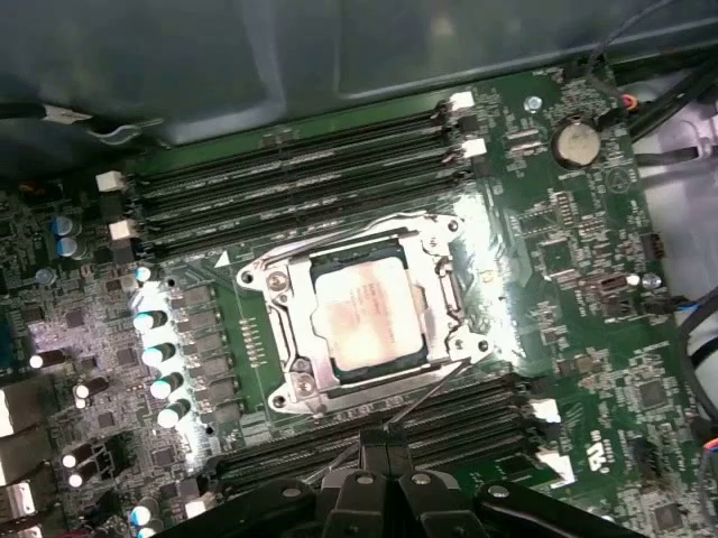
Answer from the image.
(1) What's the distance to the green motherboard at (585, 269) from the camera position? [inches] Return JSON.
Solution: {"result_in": 8.2}
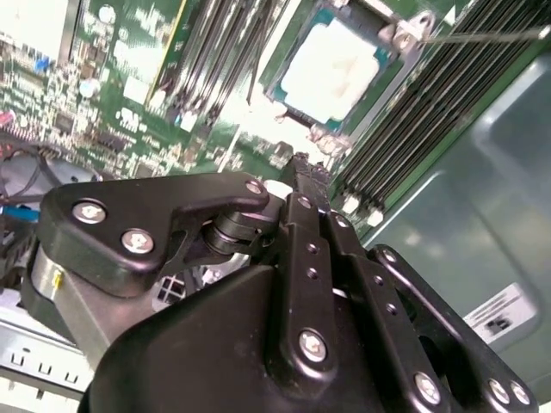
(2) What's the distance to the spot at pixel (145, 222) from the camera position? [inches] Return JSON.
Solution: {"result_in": 3.0}
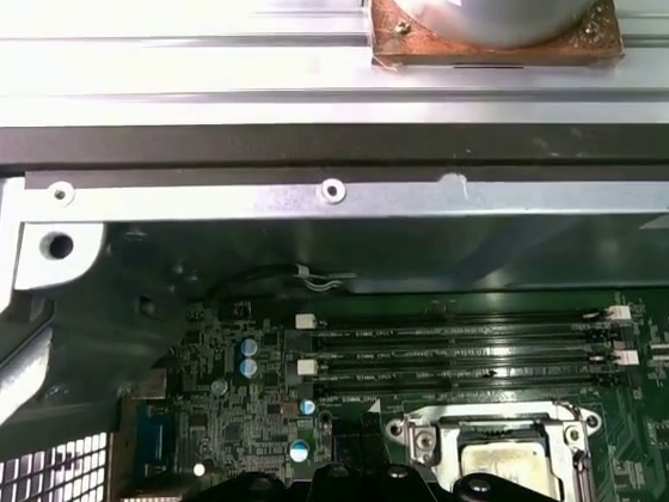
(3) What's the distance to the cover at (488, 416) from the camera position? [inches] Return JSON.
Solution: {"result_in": 8.7}
